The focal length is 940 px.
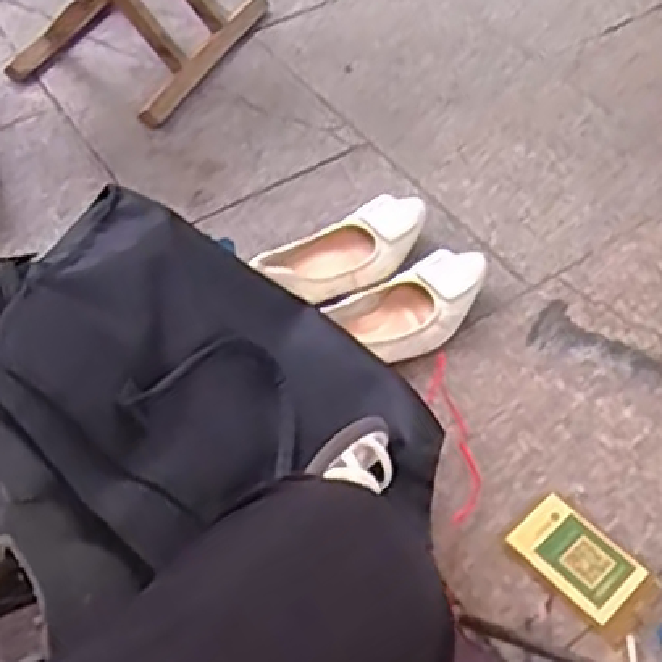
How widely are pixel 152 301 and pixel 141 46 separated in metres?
0.53

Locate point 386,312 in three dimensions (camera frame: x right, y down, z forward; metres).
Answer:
(0.053, -0.020, 0.909)

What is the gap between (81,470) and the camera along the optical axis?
2.080 feet

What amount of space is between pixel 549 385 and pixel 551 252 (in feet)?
0.53

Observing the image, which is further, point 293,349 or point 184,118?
point 184,118

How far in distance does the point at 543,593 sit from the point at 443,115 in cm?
55.1

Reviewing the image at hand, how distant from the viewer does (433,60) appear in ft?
3.71

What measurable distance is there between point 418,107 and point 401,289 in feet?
0.92

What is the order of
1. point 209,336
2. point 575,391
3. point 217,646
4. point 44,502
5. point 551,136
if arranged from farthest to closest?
1. point 551,136
2. point 575,391
3. point 209,336
4. point 44,502
5. point 217,646

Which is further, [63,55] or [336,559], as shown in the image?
[63,55]

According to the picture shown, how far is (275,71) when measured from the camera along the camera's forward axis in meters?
1.13

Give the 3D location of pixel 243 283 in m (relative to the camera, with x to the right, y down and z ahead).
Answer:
(-0.077, -0.043, 0.812)

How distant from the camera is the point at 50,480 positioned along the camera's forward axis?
2.031 feet

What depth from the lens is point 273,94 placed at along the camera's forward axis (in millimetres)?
1119

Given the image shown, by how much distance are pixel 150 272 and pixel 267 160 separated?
36.2 cm

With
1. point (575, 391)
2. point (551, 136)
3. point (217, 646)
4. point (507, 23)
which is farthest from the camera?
point (507, 23)

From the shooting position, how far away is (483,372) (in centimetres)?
89.3

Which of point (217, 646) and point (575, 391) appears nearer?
point (217, 646)

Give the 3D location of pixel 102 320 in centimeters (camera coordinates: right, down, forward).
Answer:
(-16.9, -0.9, 69.1)

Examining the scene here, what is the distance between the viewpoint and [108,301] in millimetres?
700

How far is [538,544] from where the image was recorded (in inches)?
31.48

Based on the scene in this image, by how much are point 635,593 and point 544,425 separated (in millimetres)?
157

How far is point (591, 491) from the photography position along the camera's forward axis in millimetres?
832
